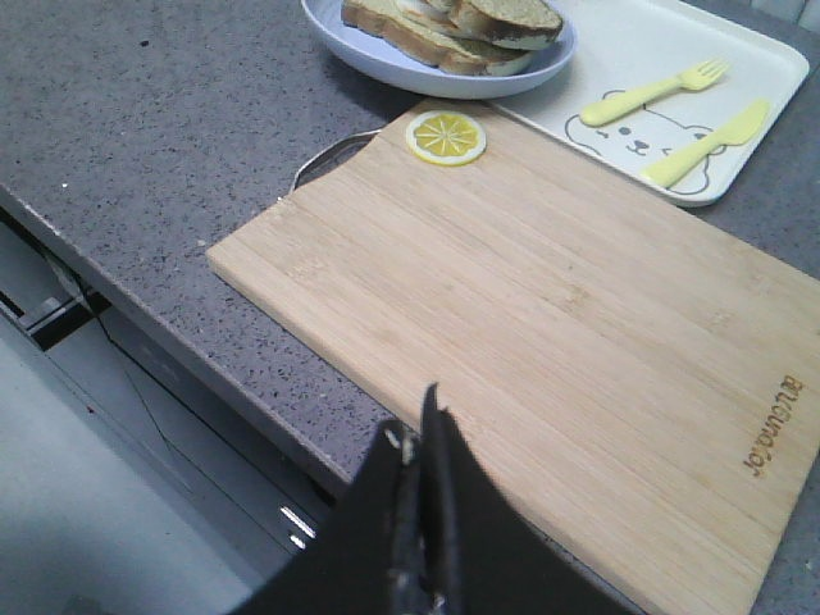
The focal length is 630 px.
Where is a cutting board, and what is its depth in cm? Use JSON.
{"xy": [622, 355], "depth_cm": 35.0}
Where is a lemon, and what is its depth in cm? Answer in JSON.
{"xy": [445, 137], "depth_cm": 45.0}
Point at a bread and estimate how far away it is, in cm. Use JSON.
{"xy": [459, 57], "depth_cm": 47.5}
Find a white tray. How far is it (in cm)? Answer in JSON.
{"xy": [633, 41], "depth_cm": 58.0}
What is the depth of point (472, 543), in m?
0.073
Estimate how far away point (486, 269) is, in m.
0.382
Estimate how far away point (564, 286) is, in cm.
37.8
